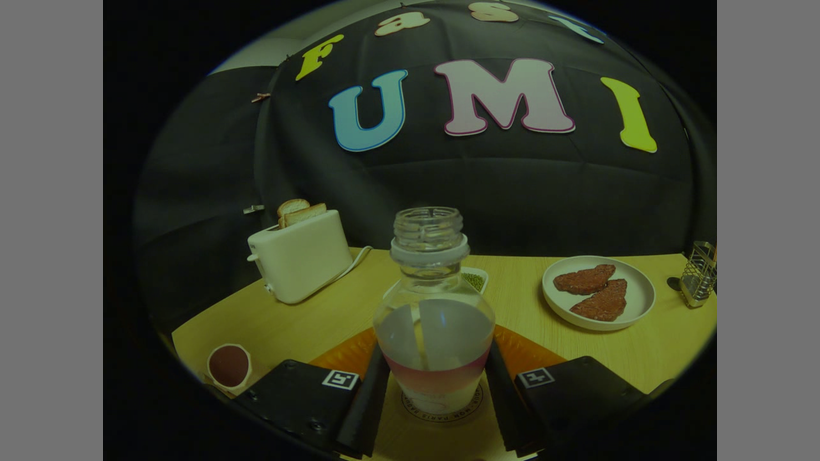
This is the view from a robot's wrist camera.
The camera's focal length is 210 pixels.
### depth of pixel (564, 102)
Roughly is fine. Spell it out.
Thirty-one centimetres

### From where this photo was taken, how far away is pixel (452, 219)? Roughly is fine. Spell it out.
Nine centimetres

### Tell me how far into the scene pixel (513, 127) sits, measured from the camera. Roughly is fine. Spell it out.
Forty centimetres

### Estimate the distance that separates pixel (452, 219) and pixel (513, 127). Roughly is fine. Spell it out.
Forty-eight centimetres

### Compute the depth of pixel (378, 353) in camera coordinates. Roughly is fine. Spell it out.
Ten centimetres

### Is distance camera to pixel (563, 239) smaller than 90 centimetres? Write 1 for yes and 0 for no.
1

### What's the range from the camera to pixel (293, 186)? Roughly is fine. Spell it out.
Seventy-eight centimetres

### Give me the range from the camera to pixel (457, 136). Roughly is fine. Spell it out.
Forty-seven centimetres

